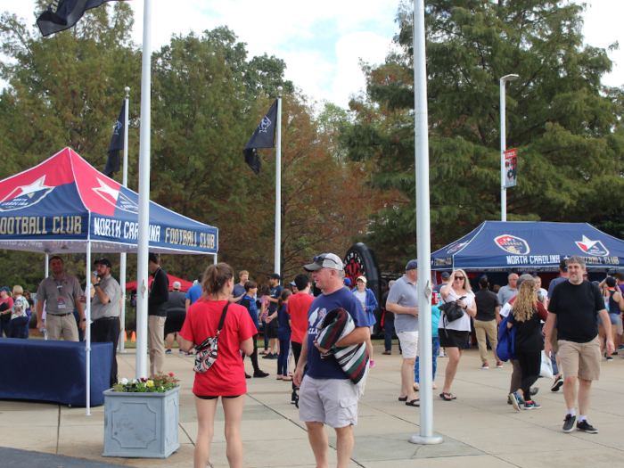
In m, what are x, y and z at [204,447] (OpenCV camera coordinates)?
(-0.80, 1.59, 4.61)

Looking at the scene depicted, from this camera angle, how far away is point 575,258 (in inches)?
267

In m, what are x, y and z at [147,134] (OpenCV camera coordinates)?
(-1.91, -1.16, 7.20)

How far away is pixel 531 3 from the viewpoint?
84.7ft

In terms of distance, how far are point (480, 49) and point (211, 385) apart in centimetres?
2325

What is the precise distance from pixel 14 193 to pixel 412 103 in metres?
20.0

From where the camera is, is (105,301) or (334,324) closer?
(334,324)

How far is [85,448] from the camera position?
241 inches

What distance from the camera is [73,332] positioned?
9.74 metres

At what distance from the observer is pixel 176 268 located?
28.0 metres

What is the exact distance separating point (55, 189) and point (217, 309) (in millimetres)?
4743

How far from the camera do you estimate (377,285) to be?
57.4ft

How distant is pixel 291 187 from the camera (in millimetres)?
27219

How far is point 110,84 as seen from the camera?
25.3 metres

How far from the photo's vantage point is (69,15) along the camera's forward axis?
7555 millimetres

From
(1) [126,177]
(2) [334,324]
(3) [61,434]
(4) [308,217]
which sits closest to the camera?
(2) [334,324]

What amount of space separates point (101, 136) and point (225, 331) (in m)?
21.7

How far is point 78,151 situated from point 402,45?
46.3 ft

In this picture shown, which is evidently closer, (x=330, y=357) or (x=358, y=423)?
(x=330, y=357)

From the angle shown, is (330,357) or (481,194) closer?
(330,357)

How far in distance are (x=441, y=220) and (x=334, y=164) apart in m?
6.51

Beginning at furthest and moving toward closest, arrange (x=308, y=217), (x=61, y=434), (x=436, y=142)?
(x=308, y=217) → (x=436, y=142) → (x=61, y=434)

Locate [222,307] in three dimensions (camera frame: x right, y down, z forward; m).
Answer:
(-0.69, 0.56, 4.79)
